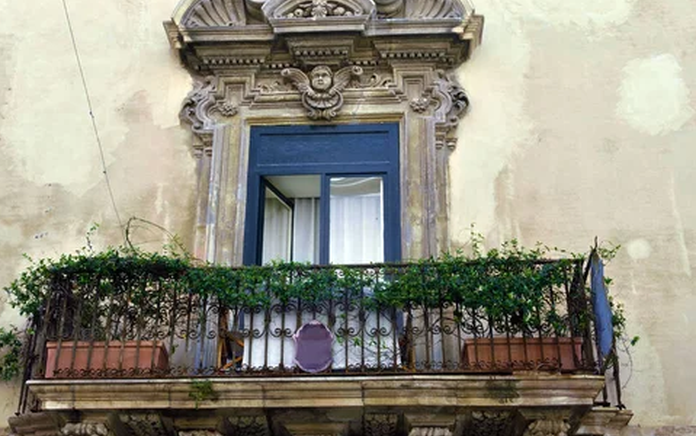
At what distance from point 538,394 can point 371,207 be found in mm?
2522

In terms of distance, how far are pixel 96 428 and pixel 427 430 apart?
7.54 feet

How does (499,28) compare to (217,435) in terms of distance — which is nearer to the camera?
(217,435)

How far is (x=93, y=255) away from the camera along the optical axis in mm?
8785

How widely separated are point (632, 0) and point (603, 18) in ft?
1.13

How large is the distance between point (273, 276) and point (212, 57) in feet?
8.58

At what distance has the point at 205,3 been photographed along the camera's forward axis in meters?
10.1

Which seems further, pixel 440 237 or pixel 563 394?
pixel 440 237

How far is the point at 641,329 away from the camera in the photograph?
346 inches

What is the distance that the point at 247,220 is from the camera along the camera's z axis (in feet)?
30.8

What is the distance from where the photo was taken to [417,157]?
9527mm

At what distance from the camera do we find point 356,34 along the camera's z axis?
9901mm

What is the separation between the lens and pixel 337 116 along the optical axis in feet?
32.2

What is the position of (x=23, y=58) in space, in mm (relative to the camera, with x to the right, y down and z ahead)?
(-2938, -1442, 10292)

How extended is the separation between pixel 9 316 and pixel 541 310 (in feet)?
13.7

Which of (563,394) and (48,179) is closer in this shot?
(563,394)

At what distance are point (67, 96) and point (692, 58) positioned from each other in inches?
218

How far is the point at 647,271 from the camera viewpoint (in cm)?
901

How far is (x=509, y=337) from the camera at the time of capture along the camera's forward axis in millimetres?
7970

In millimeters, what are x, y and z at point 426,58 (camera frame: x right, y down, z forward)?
(690, -1398, 9995)

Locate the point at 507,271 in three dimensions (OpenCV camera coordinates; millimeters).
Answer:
(1155, 383, 8196)
